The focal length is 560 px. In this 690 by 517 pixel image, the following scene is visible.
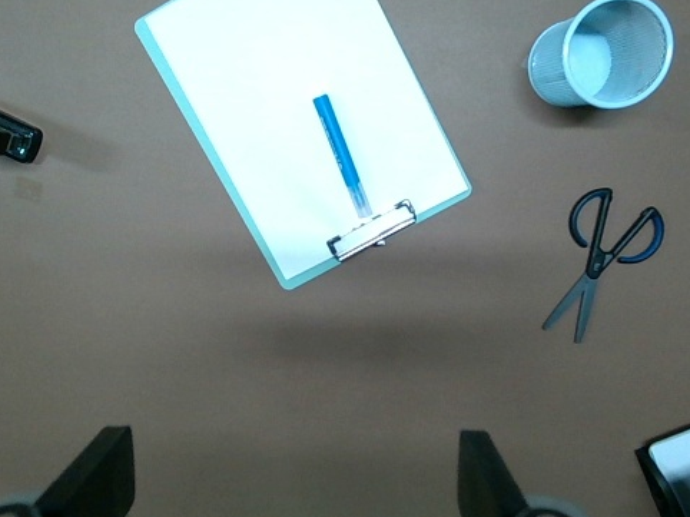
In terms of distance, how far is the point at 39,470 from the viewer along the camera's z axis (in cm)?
63.7

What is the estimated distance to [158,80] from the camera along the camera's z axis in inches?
21.56

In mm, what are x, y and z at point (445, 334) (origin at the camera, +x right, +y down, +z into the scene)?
(108, 81, 595)

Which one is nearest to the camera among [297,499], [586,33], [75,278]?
[586,33]

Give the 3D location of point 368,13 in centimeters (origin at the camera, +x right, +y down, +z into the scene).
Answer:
(2.3, -23.8, 53.0)

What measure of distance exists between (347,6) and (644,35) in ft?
0.873

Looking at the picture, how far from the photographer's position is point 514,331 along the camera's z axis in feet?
1.947

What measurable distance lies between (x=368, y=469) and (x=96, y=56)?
52.5 cm

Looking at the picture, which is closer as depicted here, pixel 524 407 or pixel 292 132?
pixel 292 132

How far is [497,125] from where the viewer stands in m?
0.551

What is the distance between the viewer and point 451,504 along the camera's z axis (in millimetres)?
635

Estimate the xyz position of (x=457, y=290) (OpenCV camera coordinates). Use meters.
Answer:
(0.118, 0.033, 0.586)

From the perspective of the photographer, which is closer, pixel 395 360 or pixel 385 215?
pixel 385 215

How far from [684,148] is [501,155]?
0.183m

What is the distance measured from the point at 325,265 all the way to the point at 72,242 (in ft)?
0.888

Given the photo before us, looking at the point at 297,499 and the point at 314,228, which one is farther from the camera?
the point at 297,499

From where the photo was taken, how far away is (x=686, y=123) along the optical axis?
54.7 centimetres

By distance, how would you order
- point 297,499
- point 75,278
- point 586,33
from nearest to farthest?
point 586,33, point 75,278, point 297,499

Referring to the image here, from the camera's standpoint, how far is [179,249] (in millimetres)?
583

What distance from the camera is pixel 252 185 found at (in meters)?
0.566

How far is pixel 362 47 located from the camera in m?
0.537

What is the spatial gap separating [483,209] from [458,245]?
4.4cm

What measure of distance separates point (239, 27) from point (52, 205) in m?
0.270
